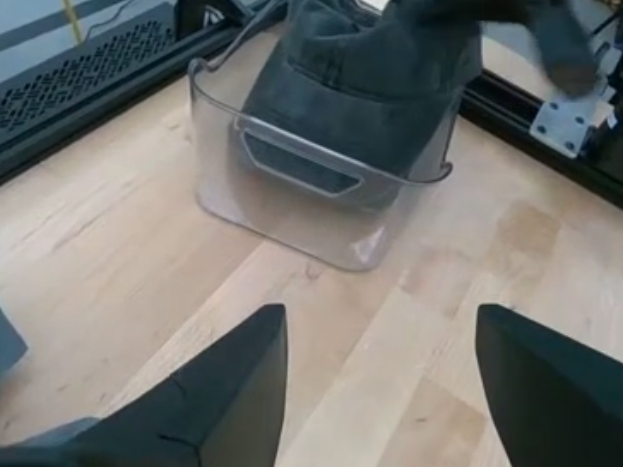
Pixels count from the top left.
Question: For this image, is the dark grey denim hat at (x=363, y=55) less than 20 centimetres away from the camera? (Y/N)
Answer: N

Question: For this image, is point (x=439, y=430) less than 70 centimetres away from the camera? (Y/N)
Answer: Y

Question: For this image, is point (x=471, y=195) less than 20 centimetres away from the camera? (Y/N)
Answer: N

Question: For this image, is point (x=314, y=120) less than 20 centimetres away from the camera? (Y/N)
Answer: N

Question: For this image, is point (x=432, y=53) less than 80 centimetres away from the camera? (Y/N)
Answer: Y

